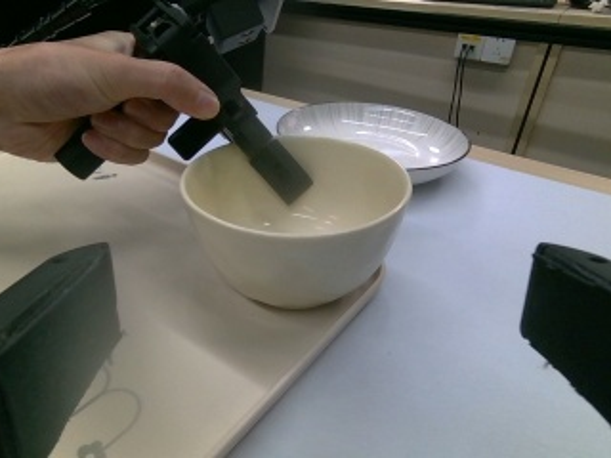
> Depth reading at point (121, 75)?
Roughly 21 centimetres
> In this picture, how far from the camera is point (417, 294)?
Roughly 25 centimetres
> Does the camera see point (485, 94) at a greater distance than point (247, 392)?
Yes
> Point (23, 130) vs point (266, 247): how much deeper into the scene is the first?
Roughly 3 centimetres
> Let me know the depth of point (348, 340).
Roughly 22 centimetres
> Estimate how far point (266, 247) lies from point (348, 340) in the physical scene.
Roughly 7 centimetres
